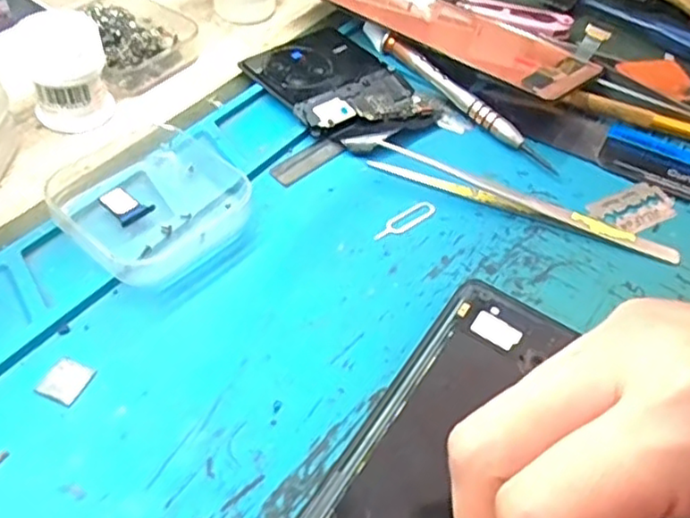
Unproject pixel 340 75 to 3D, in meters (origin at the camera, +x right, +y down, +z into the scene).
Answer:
(-0.002, -0.091, 0.328)

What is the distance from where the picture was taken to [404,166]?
29.4cm

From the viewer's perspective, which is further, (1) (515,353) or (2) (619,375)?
(1) (515,353)

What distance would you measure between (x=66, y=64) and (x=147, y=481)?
0.189 m

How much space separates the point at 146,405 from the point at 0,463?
0.044 metres

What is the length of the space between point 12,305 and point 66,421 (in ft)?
0.166

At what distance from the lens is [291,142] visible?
29.8 centimetres

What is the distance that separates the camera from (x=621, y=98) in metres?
0.331

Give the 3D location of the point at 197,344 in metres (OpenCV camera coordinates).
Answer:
(-0.051, 0.029, 0.227)

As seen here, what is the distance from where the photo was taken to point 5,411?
0.673 ft

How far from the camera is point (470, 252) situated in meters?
0.266

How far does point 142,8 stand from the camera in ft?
1.178

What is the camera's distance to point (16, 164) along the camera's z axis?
0.935 ft

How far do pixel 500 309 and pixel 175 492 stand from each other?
0.411 ft

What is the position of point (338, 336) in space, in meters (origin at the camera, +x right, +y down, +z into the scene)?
(-0.002, 0.028, 0.235)

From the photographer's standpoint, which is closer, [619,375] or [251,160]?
[619,375]

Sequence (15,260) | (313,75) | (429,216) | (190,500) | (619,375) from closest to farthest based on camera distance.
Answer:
(619,375), (190,500), (15,260), (429,216), (313,75)

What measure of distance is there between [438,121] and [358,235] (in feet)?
0.292

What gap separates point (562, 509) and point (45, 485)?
144 millimetres

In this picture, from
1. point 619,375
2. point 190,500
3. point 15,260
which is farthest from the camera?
point 15,260

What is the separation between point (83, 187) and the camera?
277mm

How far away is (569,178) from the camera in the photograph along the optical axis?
30.1cm
